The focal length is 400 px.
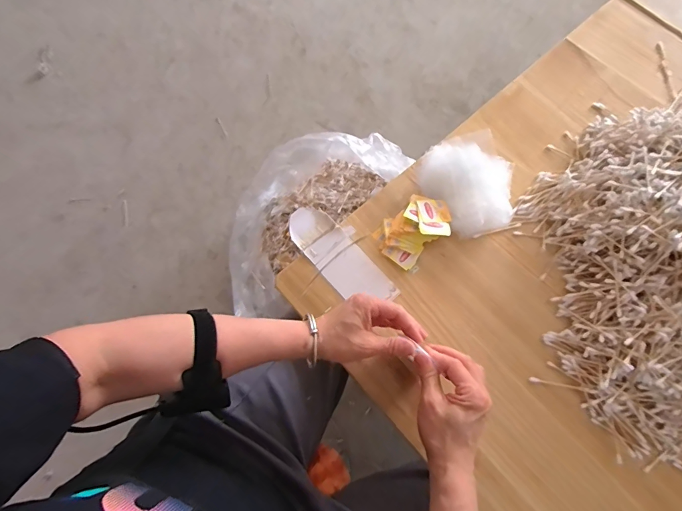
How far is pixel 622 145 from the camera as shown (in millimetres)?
525

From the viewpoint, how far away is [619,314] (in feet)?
1.515

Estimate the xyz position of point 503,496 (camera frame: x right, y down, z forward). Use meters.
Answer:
(0.181, 0.269, 0.443)

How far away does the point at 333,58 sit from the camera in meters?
1.324

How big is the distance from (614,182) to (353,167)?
24.35 inches

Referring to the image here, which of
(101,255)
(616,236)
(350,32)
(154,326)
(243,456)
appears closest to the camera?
(154,326)

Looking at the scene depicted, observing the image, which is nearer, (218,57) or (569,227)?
(569,227)

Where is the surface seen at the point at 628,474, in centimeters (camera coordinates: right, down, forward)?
(31.7, 24.2, 43.9)

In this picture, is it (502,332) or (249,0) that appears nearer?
(502,332)

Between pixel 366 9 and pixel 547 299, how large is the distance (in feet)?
4.071

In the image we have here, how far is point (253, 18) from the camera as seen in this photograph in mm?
1346

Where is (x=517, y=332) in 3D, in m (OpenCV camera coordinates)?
(0.221, 0.096, 0.499)

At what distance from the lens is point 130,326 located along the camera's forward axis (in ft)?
1.165

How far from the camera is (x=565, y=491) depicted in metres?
0.440

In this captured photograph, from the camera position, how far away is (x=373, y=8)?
1.352m

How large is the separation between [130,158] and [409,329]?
3.921ft

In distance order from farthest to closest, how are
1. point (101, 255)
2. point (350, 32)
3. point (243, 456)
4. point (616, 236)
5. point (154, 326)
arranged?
point (350, 32)
point (101, 255)
point (616, 236)
point (243, 456)
point (154, 326)

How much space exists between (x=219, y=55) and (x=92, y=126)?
0.483 meters

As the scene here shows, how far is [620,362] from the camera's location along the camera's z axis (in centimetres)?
44.3

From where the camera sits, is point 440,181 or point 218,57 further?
point 218,57

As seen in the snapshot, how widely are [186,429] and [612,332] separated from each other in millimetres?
495

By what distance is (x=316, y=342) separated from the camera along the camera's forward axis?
406mm

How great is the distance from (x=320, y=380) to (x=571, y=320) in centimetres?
33.4
